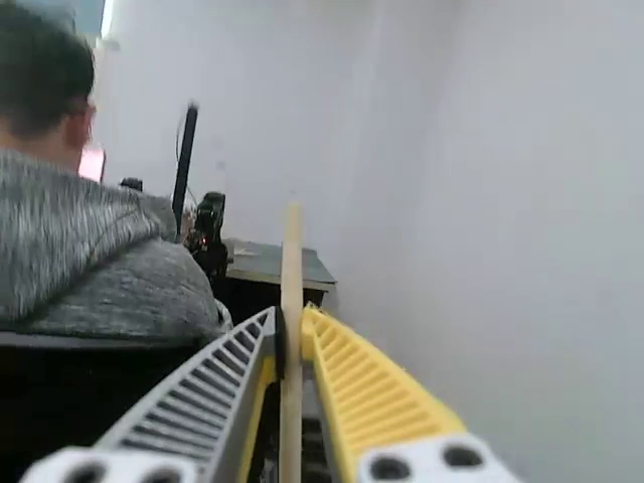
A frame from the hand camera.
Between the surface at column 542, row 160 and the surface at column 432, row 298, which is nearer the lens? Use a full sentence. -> Looking at the surface at column 432, row 298 and the surface at column 542, row 160, the camera sits closer to the surface at column 542, row 160.
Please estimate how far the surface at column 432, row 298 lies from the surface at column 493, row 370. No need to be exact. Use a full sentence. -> The Euclidean distance from the surface at column 432, row 298 to the surface at column 493, row 370 measures 13 in.
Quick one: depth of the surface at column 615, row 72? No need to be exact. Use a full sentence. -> The surface at column 615, row 72 is at a depth of 34 in.
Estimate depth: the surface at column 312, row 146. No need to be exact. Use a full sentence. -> From the viewpoint of this photo, the surface at column 312, row 146 is 77 in away.
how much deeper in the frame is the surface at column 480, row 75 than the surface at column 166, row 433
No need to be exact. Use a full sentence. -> The depth offset of the surface at column 480, row 75 relative to the surface at column 166, row 433 is 47 in.
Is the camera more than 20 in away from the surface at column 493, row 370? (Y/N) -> Y.
